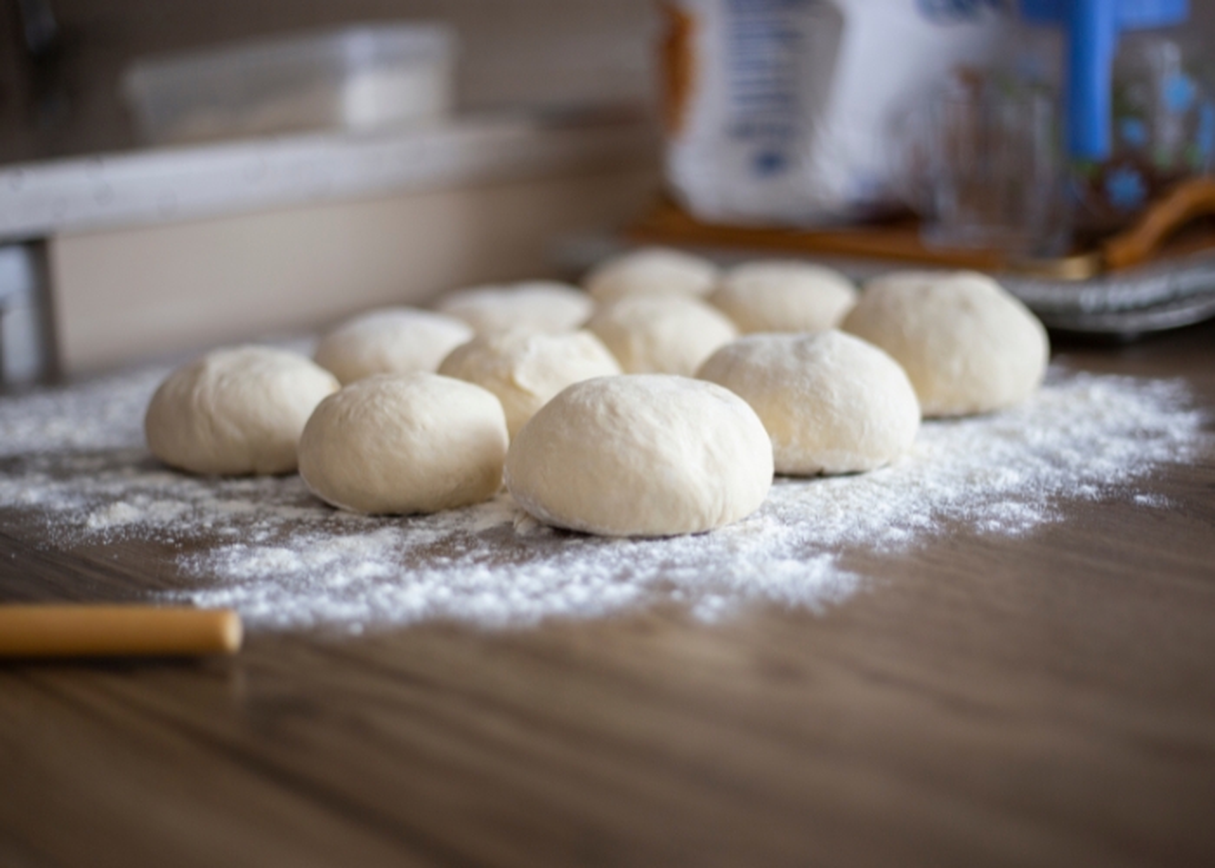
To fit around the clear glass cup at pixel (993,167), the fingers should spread 7 cm.
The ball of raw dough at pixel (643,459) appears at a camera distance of 61 cm.
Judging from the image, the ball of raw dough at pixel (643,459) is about 9 cm long.
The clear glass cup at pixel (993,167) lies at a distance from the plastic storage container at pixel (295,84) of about 41 cm.
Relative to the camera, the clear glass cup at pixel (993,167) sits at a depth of 91 cm.
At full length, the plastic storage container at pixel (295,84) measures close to 19 cm.
